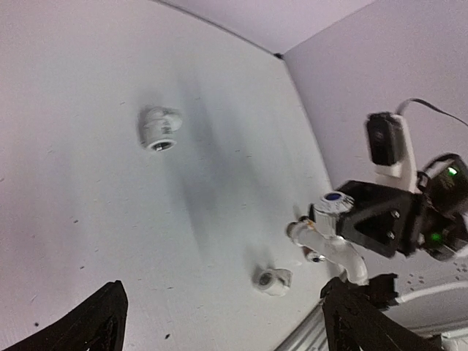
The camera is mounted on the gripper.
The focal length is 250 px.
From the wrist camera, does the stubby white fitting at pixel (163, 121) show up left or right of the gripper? left
